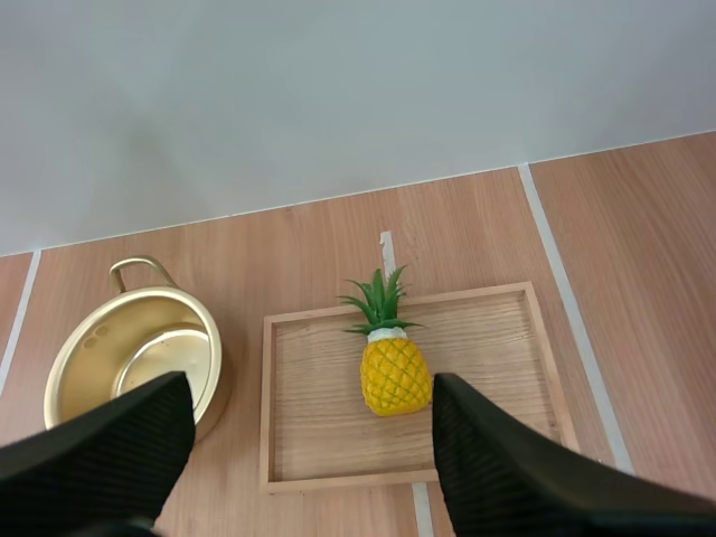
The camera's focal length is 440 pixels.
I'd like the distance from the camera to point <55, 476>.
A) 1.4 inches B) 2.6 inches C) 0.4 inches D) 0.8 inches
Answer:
B
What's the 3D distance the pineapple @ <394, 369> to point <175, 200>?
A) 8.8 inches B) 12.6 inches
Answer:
B
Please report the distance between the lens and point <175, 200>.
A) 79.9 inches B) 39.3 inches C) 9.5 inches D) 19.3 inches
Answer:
D
